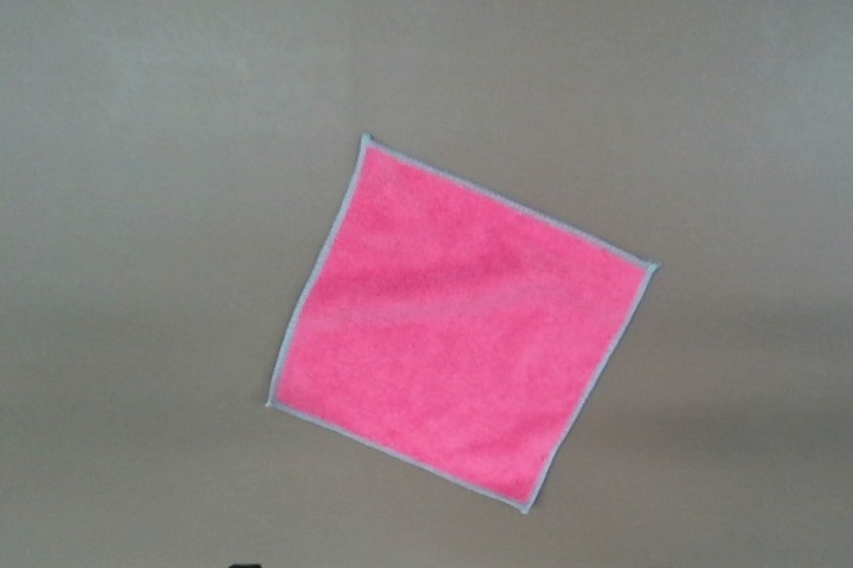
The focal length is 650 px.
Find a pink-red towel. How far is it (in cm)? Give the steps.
Position in the image: (460, 318)
Edges: (314, 268), (588, 391)
Apparent size = √((588 − 314)² + (391 − 268)²) = 300 px
Real size ≈ 23.9 cm
Distance = focal length × real size ÷ apparent size = 650 × 23.9 ÷ 300 = 51.8 cm
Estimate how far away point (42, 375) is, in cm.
53.6
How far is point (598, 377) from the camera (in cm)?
52.8
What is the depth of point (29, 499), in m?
0.567
